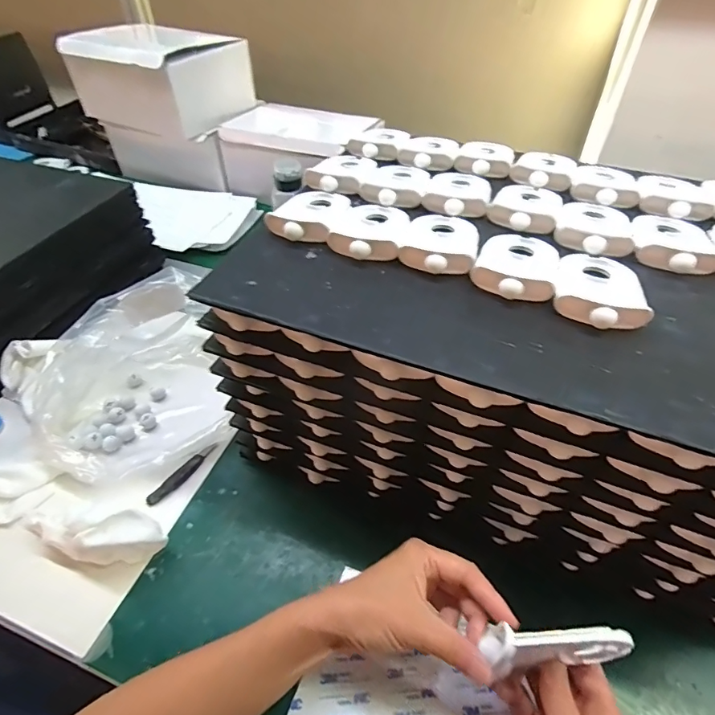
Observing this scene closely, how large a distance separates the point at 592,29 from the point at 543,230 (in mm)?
1430

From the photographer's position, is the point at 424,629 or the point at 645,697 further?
the point at 645,697

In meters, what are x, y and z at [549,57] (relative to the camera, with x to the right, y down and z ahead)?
(0.629, -0.985, 1.496)

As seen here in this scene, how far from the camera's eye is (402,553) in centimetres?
34.1

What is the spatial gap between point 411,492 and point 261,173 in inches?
27.82

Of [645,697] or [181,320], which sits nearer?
[645,697]

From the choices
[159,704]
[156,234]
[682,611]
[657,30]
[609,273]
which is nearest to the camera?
[159,704]

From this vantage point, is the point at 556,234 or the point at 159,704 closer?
the point at 159,704

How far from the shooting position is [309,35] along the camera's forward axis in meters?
1.733

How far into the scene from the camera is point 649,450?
27.3 cm

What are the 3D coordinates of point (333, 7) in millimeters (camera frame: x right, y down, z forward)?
(-87, -1288, 1676)

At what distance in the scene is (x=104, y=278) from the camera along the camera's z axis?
2.127 ft

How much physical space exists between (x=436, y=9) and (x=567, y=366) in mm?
1861

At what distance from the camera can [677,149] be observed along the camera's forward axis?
3.730ft

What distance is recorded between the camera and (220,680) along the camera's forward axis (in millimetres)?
297

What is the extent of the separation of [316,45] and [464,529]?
6.319 ft

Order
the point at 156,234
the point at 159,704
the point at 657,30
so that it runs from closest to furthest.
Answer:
the point at 159,704 < the point at 156,234 < the point at 657,30

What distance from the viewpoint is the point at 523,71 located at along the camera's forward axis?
157.5 centimetres

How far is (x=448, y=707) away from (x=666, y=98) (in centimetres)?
129.9

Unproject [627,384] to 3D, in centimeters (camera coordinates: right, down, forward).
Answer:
(16.2, 1.6, 27.5)

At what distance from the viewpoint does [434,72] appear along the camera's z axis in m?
1.768

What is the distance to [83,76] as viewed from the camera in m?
0.765

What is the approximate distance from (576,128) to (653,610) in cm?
168.3
